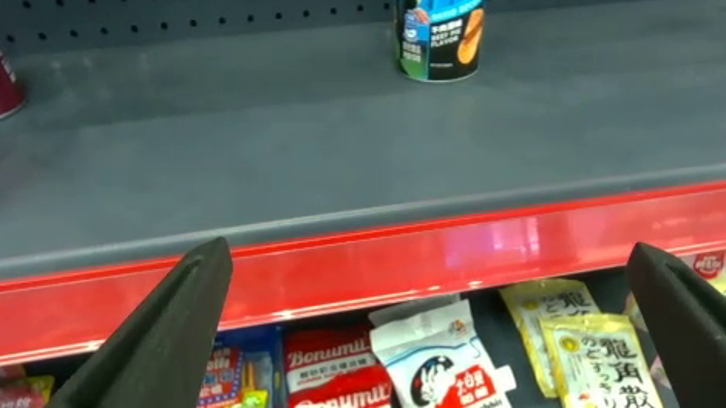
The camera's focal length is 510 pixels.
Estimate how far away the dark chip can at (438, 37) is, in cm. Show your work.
Physical size ≈ 6.2 cm
Endpoints: (397, 37), (482, 37)
Size in pixels = 482 − 397 = 85 px
Depth = focal length × physical size ÷ size in pixels = 510 × 6.2 ÷ 85 = 37.2 cm
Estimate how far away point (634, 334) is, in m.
0.705
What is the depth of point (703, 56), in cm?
41.7
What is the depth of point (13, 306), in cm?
23.7
